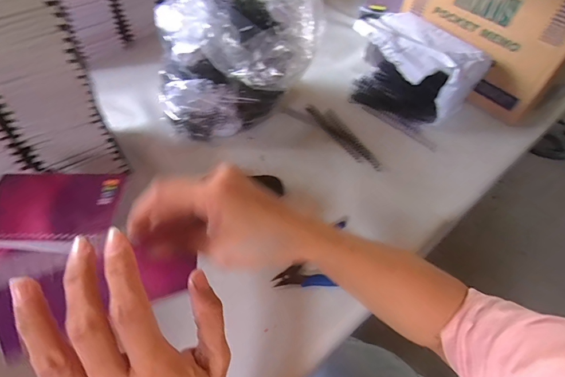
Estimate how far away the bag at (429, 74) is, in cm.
59.6
